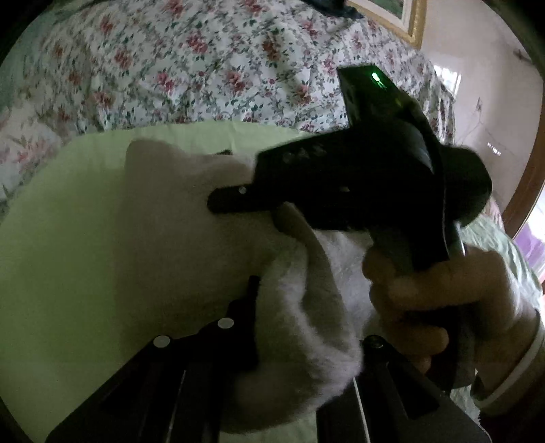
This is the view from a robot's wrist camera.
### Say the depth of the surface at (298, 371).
~2.5 inches.

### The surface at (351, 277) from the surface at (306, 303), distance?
~4.9 inches.

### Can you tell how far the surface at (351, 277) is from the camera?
~7.6 inches.

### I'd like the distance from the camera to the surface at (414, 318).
~3.5 inches.

